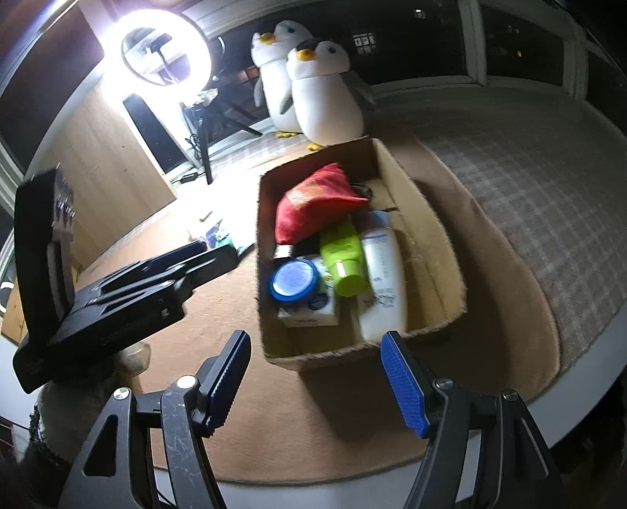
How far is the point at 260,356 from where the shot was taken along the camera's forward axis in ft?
0.832

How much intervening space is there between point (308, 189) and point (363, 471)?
297 millimetres

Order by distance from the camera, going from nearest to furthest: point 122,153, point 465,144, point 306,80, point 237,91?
point 306,80, point 465,144, point 122,153, point 237,91

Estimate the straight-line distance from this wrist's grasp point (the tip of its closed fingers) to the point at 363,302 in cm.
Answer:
9.2

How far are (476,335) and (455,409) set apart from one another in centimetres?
17.8

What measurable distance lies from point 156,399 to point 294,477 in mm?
193

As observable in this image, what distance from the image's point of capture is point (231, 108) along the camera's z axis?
0.533m

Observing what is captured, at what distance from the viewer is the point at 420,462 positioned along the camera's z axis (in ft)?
0.494

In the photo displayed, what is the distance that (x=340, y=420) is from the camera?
19.6 cm

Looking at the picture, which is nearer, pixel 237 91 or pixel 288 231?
pixel 288 231

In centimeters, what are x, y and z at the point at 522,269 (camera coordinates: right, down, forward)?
(23.9, -0.2, 20.1)

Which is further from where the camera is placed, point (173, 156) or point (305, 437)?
point (173, 156)

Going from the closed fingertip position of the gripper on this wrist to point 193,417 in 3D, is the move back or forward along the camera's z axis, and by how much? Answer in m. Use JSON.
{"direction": "back", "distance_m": 0.068}

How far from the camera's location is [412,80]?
1.630ft

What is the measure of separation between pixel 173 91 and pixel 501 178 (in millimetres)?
648

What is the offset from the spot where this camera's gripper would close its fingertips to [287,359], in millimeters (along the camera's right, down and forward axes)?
(-22, 31, 47)

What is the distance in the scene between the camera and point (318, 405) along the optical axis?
20.9 cm

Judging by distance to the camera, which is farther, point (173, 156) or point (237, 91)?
point (173, 156)

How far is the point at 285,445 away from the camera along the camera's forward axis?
0.637 feet

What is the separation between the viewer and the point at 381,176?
316 mm

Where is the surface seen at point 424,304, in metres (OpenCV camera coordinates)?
(0.109, 0.032, 0.221)

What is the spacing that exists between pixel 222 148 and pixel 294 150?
270 millimetres

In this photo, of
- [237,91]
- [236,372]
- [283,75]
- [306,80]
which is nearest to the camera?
[236,372]

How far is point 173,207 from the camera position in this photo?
1.699 feet

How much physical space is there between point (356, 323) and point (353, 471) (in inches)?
5.91

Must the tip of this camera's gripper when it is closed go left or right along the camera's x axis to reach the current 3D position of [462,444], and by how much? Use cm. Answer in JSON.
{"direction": "right", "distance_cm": 3.8}

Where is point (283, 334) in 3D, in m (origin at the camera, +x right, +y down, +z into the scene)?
(-0.031, 0.061, 0.230)
